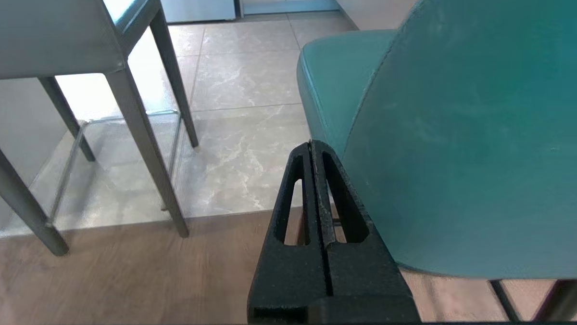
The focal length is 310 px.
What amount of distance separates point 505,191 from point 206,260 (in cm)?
84.1

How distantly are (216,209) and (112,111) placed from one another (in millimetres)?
811

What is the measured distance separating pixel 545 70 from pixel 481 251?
0.489 feet

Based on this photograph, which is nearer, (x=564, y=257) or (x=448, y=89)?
(x=448, y=89)

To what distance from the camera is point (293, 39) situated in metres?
2.002

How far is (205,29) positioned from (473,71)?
2283 millimetres

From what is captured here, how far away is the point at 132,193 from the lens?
3.448 feet

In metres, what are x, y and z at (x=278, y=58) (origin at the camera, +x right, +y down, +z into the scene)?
(-0.061, -0.602, 1.799)

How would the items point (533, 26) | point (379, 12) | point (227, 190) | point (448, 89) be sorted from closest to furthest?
point (533, 26), point (448, 89), point (227, 190), point (379, 12)

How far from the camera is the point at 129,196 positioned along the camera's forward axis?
1.040 meters

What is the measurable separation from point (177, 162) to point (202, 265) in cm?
45.0

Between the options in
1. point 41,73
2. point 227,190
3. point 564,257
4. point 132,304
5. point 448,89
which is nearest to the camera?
point 448,89

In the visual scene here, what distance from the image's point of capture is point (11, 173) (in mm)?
699

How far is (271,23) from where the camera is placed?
2.195 m

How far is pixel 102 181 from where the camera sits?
108.9 centimetres

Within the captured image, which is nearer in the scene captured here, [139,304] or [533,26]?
[533,26]

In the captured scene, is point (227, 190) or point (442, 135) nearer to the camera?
point (442, 135)

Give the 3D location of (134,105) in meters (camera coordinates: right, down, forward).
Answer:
(-0.314, -0.117, 0.628)

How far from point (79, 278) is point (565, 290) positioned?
3.446 feet

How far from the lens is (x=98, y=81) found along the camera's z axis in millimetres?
1596

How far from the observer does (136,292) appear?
2.657 ft

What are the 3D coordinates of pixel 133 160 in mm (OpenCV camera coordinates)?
(-589, -9, 1172)

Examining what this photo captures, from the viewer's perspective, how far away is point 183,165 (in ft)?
3.792
